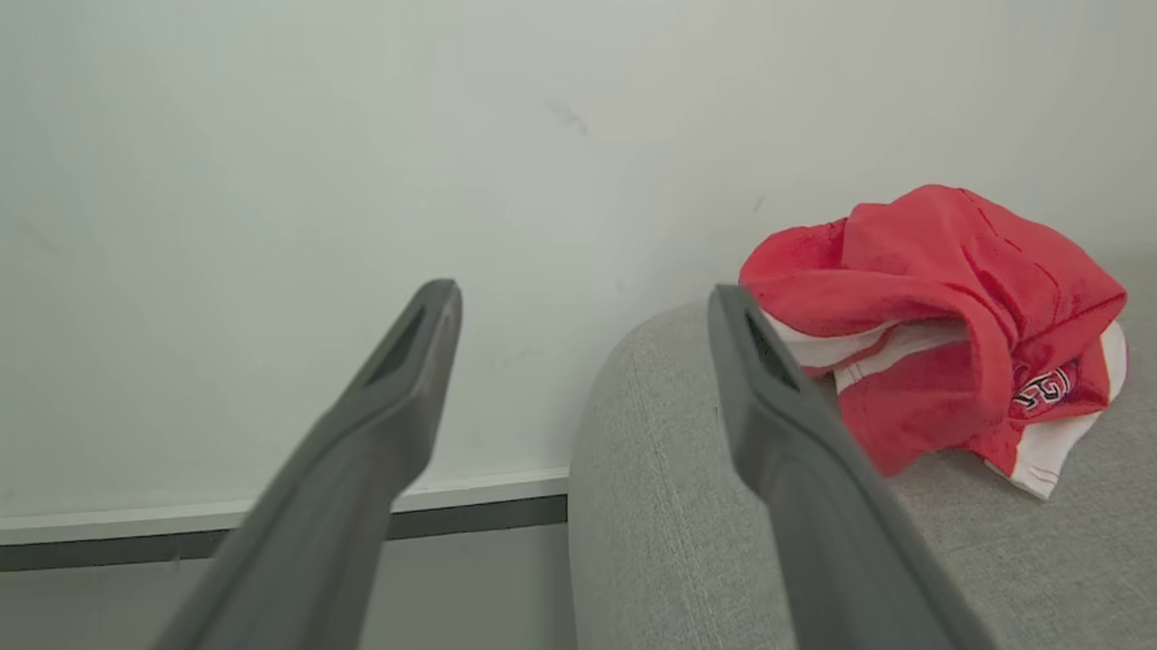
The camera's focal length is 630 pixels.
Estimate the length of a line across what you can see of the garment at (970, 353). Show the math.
Real span: about 17.3 cm
Edge pixels: (788, 230), (1086, 431)
Apparent span = sqrt((1086 - 788)^2 + (431 - 230)^2) = 359 px
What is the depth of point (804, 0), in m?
0.479
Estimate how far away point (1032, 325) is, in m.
0.263
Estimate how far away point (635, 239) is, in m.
0.555
